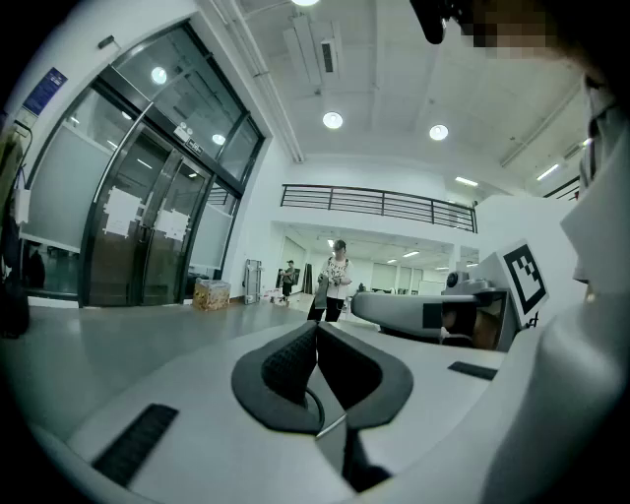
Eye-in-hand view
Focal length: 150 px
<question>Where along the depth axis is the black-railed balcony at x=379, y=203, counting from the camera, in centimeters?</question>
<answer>Around 411.0 cm.</answer>
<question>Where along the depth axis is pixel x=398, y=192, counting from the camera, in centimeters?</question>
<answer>Around 413.4 cm.</answer>
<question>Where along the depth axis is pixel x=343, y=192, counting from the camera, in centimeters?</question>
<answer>Around 444.2 cm.</answer>
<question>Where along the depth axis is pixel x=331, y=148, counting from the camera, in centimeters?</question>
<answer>Around 482.4 cm.</answer>
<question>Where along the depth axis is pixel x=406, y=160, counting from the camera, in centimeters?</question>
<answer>Around 415.9 cm.</answer>
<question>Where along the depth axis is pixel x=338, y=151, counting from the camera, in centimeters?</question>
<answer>Around 470.1 cm.</answer>
